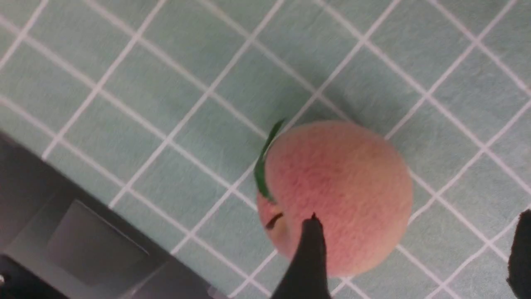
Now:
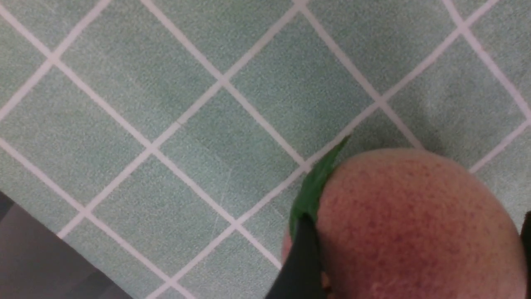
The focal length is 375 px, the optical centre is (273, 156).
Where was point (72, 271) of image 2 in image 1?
[122, 231]
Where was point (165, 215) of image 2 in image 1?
[181, 186]
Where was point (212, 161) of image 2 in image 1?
[208, 146]
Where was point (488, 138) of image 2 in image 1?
[398, 111]
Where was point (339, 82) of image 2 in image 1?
[287, 83]
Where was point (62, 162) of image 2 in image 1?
[110, 156]
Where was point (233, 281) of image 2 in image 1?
[233, 229]
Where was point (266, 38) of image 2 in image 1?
[234, 60]
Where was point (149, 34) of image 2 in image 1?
[158, 66]
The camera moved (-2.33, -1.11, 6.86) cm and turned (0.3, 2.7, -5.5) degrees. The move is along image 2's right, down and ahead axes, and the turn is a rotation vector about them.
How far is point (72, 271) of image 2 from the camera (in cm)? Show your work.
Same point in image 1: (122, 231)
Lens distortion: small
With the camera's turn undone = (122, 231) rotated by (-0.3, -2.7, 5.5) degrees = (94, 219)
Shift in y = 219 - 271 = -52 px
Pixels from centre = 219 - 156 = 63 px
Depth = (focal length * move down - pixels from centre * move ahead) / shift = (375 * (-1.11) - 63 * 6.86) / (-52) = (-416.25 - 432.18) / (-52) = -848.43 / (-52) = 16.3 cm
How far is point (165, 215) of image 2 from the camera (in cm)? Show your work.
Same point in image 1: (181, 186)
Lens distortion: small
With the camera's turn undone = (181, 186) rotated by (-0.3, -2.7, 5.5) degrees = (159, 178)
Shift in y = 178 - 215 = -37 px
Pixels from centre = 178 - 156 = 22 px
Depth = (focal length * move down - pixels from centre * move ahead) / shift = (375 * (-1.11) - 22 * 6.86) / (-37) = (-416.25 - 150.92) / (-37) = -567.17 / (-37) = 15.3 cm
